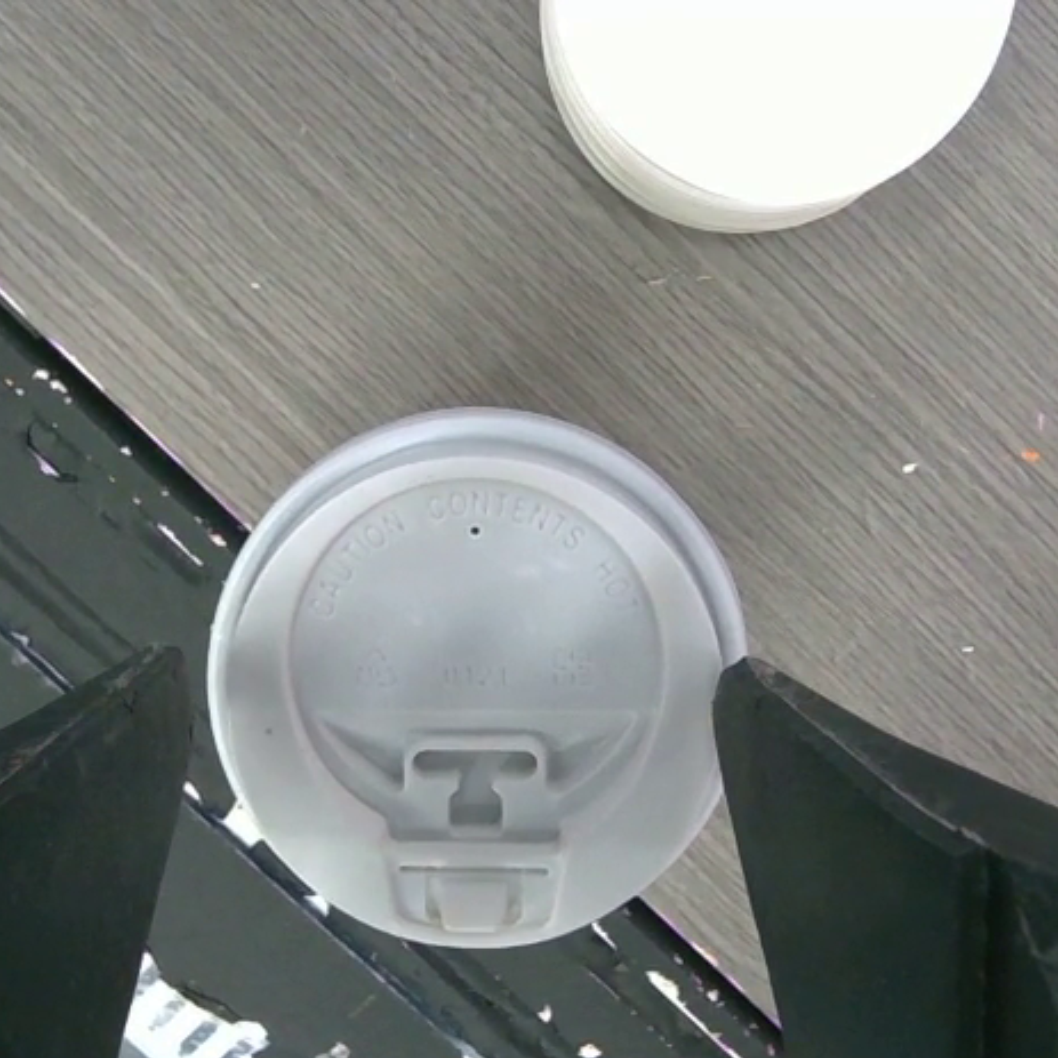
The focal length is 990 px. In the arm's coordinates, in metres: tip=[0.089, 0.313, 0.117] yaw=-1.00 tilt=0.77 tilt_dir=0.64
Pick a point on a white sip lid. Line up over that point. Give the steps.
White sip lid: pixel (478, 622)
Going straight down, the gripper lands at: (452, 675)
Offset right in the image ≈ 0.004 m
Offset up in the image ≈ 0.008 m
Image right, in the arm's axes = (cos(yaw), sin(yaw)) = (cos(-1.00), sin(-1.00)) = (0.540, -0.841)
Image up, in the arm's axes = (-sin(yaw), cos(yaw)) = (0.841, 0.540)
Move = offset right × image right + offset up × image up = 0.004 × (0.540, -0.841) + 0.008 × (0.841, 0.540) = (0.009, 0.001) m
Goal = tip + move = (0.089, 0.313) + (0.009, 0.001) = (0.098, 0.314) m
Length of the move = √(0.009² + 0.001²) = 0.009 m
Lined up before moving (within 0.02 m)? 0.009 < 0.02, so yes
